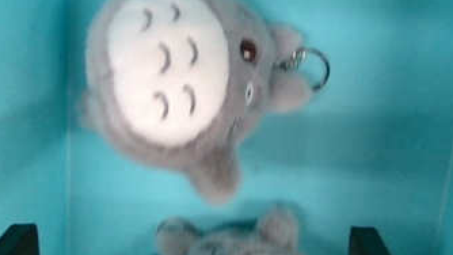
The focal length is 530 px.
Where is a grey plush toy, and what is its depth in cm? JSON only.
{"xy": [185, 71], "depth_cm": 21.8}
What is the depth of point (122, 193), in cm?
31.0
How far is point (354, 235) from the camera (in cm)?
14.5
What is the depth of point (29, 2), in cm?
24.1
